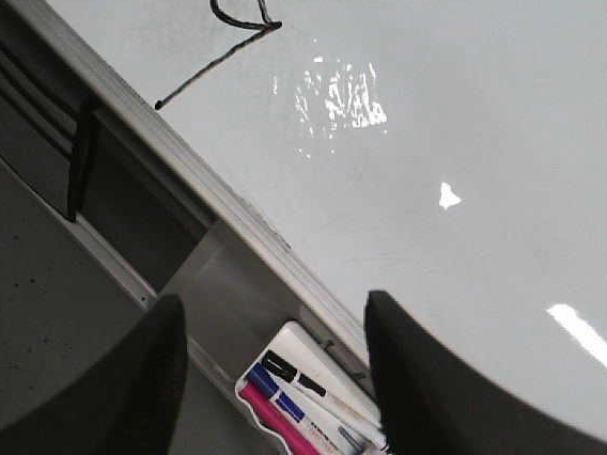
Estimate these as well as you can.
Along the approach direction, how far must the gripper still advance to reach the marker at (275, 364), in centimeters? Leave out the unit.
28.9
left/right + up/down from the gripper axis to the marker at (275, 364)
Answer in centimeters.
left 0.2, down 24.6
